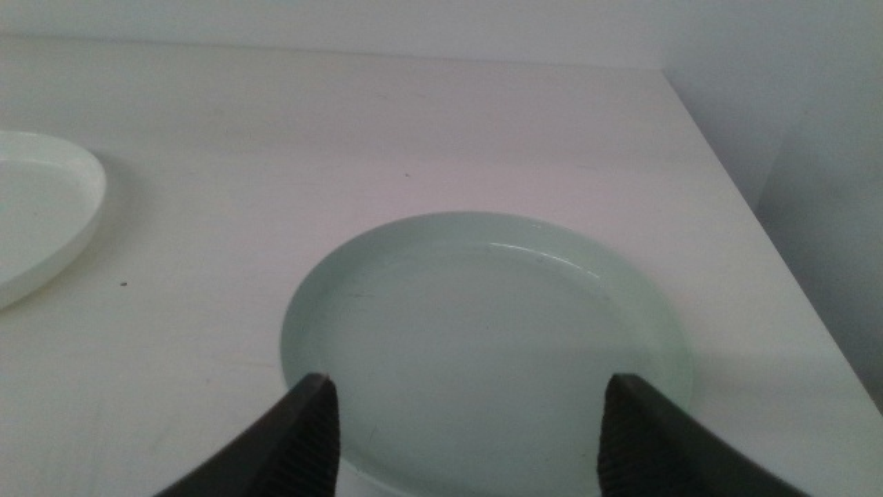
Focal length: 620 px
Aligning the TCP with the white bowl at (33, 207) requires a shift to the left.
In this image, the mint green bowl at (482, 332) sits on the gripper's right.
The depth of the mint green bowl at (482, 332) is 12.4 inches.
